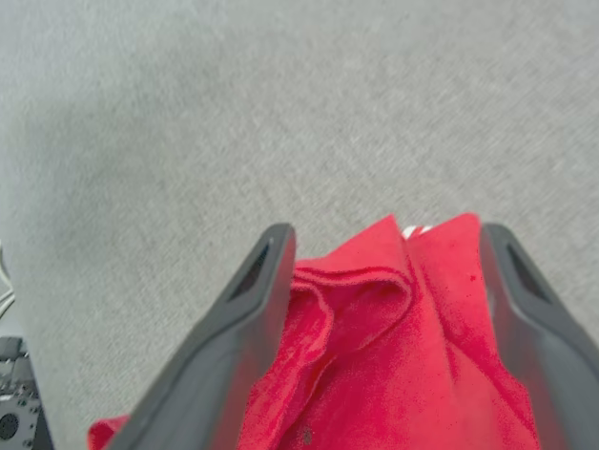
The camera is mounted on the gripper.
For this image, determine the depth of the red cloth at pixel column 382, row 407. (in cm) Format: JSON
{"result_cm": 17.0}
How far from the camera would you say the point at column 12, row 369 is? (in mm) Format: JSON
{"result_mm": 496}
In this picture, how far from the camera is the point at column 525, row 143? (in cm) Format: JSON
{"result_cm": 20.7}
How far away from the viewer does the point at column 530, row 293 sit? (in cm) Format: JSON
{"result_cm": 8.0}
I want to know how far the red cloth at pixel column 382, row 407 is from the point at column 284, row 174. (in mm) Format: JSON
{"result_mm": 127}
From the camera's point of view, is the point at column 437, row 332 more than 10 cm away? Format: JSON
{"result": true}
